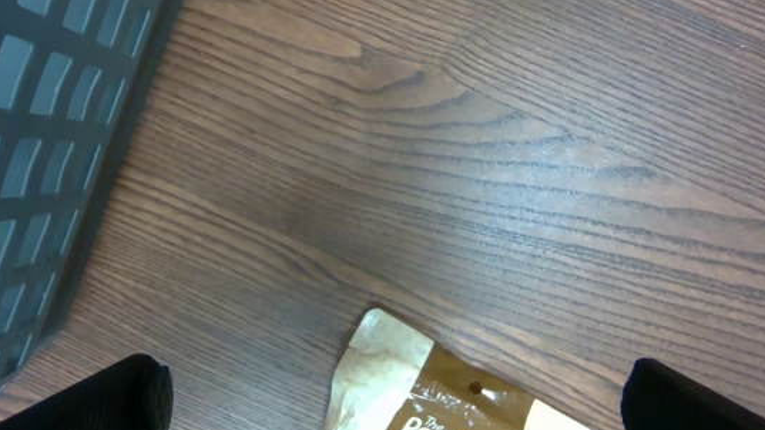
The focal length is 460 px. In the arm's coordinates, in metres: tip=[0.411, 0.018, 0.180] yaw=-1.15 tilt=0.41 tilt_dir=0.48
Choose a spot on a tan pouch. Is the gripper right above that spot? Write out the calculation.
Tan pouch: at (426, 416)
Going straight down, the gripper lands at: (393, 261)
Gap right in the picture ≈ 0.020 m
Gap up in the picture ≈ -0.089 m
Picture right, in the arm's axes = (cos(yaw), sin(yaw)) = (cos(-1.15), sin(-1.15)) = (0.408, -0.913)
Picture up, in the arm's axes = (-sin(yaw), cos(yaw)) = (0.913, 0.408)
Move = gap right * picture right + gap up * picture up = 0.020 * (0.408, -0.913) + (-0.089) * (0.913, 0.408) = (-0.073, -0.055) m
Goal = tip + move = (0.411, 0.018) + (-0.073, -0.055) = (0.338, -0.037) m
Length of the move = sqrt((-0.073)^2 + (-0.055)^2) = 0.091 m
Lined up (within 0.02 m)? 0.091 >= 0.02, so no
